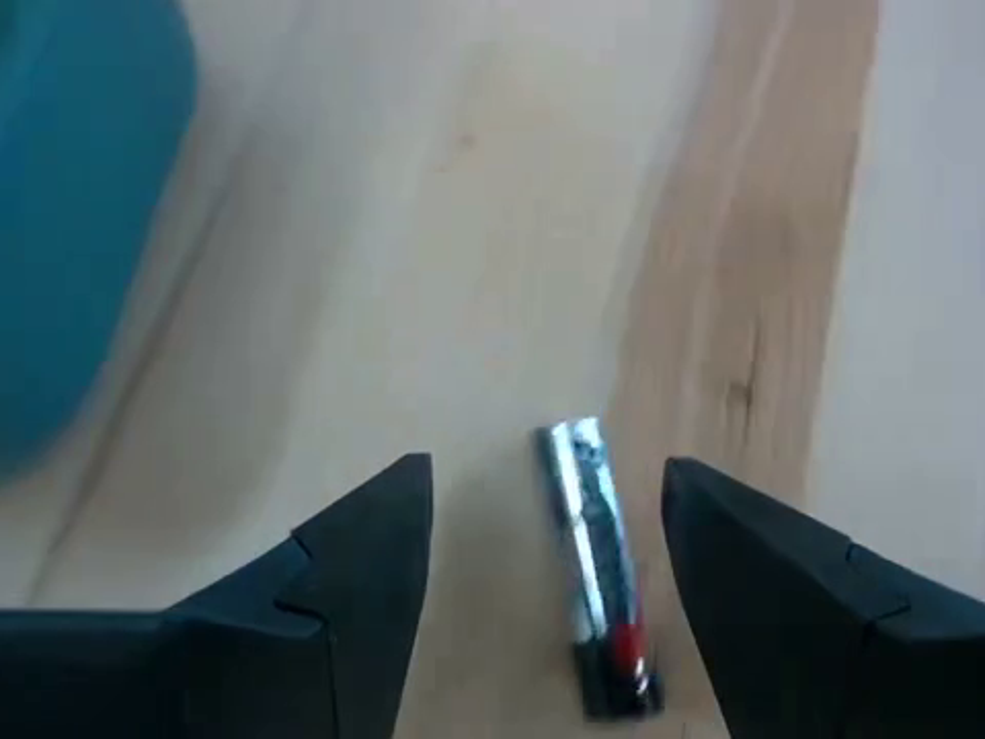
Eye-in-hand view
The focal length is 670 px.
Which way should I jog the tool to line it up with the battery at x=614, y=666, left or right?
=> right
